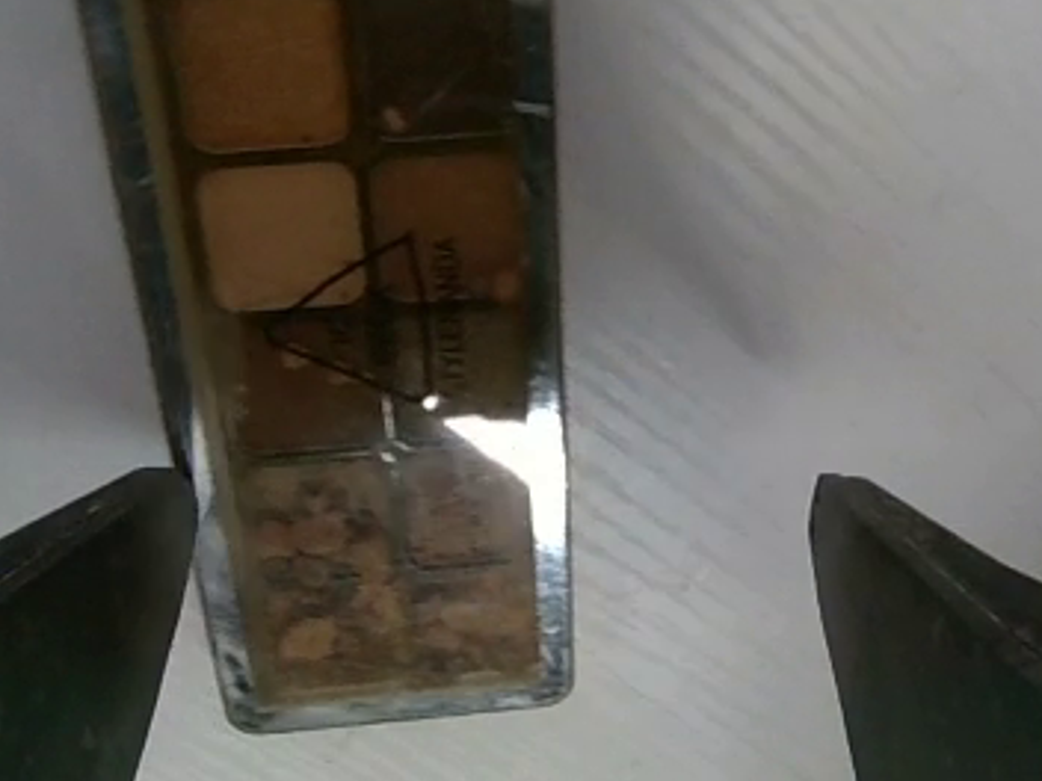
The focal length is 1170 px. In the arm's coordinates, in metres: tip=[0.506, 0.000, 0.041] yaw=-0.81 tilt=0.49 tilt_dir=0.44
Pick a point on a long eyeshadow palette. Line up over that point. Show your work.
Long eyeshadow palette: pixel (338, 238)
Going straight down, the gripper lands at: (485, 455)
Offset right in the picture ~ -0.017 m
Offset up in the picture ~ 0.033 m
Picture right, in the arm's axes = (cos(yaw), sin(yaw)) = (cos(-0.81), sin(-0.81)) = (0.689, -0.724)
Picture up, in the arm's axes = (-sin(yaw), cos(yaw)) = (0.724, 0.689)
Move = offset right * picture right + offset up * picture up = -0.017 * (0.689, -0.724) + 0.033 * (0.724, 0.689) = (0.012, 0.035) m
New position = tip + move = (0.506, 0.000) + (0.012, 0.035) = (0.518, 0.035) m
Length of the move = sqrt(0.012**2 + 0.035**2) = 0.037 m
Lined up already (within 0.02 m)? 0.037 >= 0.02, so no
